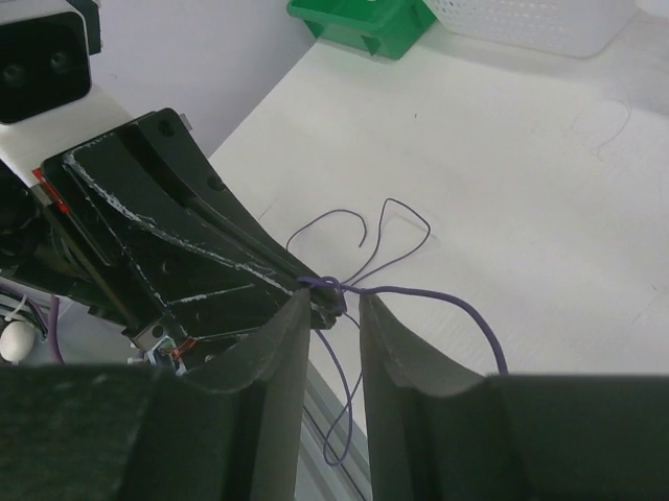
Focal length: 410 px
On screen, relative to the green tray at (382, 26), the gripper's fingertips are lower.
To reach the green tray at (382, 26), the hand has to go right.
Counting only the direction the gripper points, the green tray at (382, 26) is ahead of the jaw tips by 43 cm.
